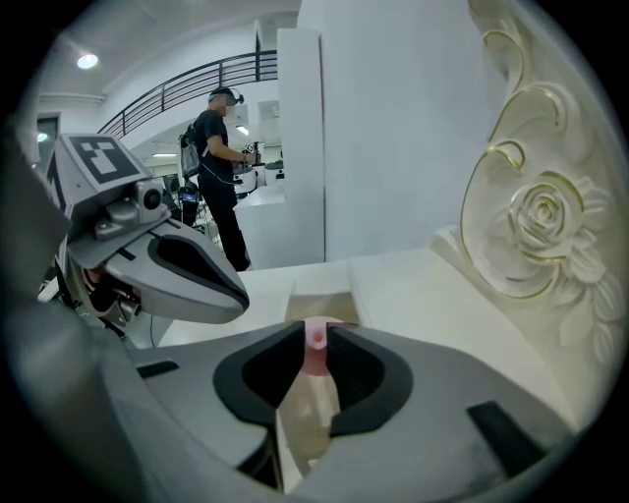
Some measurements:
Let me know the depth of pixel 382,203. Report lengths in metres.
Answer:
0.329 m
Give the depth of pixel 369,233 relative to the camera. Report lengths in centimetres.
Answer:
41.8 cm
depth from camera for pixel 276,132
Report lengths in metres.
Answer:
3.140 m
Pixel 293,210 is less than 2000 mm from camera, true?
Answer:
Yes
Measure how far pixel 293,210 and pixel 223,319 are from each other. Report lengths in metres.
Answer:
0.908 m
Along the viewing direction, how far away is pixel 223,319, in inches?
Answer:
3.7 in
